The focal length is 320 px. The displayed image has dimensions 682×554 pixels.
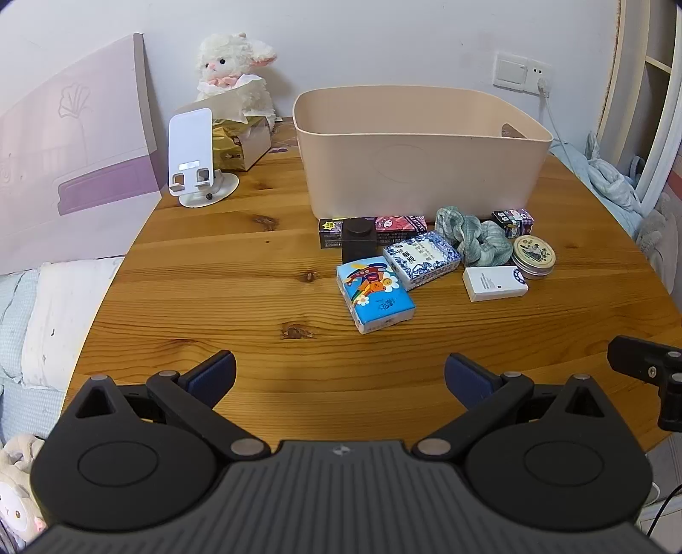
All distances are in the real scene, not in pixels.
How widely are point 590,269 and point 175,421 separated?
426 mm

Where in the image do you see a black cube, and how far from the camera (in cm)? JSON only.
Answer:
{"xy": [359, 240], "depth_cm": 28.9}

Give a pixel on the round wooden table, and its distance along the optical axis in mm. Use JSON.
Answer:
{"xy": [204, 293], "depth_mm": 305}

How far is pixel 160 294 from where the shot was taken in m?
0.30

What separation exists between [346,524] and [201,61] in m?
0.66

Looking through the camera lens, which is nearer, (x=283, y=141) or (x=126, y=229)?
(x=283, y=141)

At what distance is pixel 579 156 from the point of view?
60.7 cm

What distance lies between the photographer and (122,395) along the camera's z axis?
71 mm

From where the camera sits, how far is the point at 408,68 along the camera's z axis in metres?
0.58

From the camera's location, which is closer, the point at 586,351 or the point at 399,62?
the point at 586,351

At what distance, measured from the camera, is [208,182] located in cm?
37.6

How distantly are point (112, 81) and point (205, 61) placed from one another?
0.25 meters

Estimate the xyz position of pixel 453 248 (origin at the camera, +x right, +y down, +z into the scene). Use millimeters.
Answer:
(108, -31, 303)

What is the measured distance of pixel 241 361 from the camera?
25.3cm

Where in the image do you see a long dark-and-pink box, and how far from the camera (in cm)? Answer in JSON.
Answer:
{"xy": [396, 224], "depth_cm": 32.8}

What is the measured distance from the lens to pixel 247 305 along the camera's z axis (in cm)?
29.3

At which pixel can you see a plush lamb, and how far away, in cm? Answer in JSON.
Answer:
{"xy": [234, 72], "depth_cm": 47.2}

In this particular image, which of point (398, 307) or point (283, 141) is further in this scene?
point (283, 141)

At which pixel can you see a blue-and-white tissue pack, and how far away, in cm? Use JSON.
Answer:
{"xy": [421, 259], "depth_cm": 29.3}

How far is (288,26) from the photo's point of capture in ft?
1.62

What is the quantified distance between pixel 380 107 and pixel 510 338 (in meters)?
0.36

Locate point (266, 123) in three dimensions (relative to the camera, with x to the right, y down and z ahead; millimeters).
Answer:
(-136, -272, 500)

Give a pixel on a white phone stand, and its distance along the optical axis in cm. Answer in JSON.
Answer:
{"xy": [192, 162], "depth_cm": 37.0}
